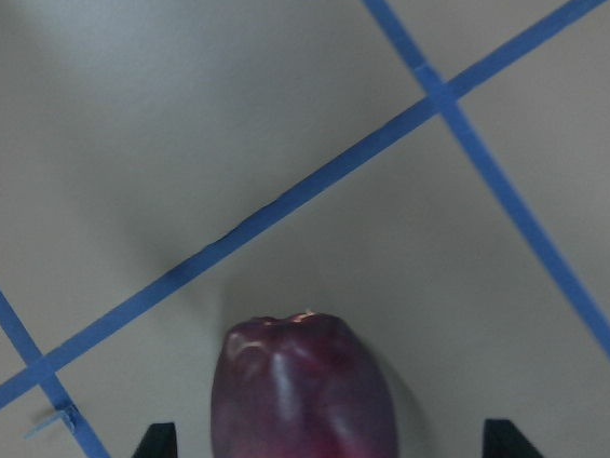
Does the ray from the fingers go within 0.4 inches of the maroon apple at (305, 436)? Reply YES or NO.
NO
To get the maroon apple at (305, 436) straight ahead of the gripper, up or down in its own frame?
down
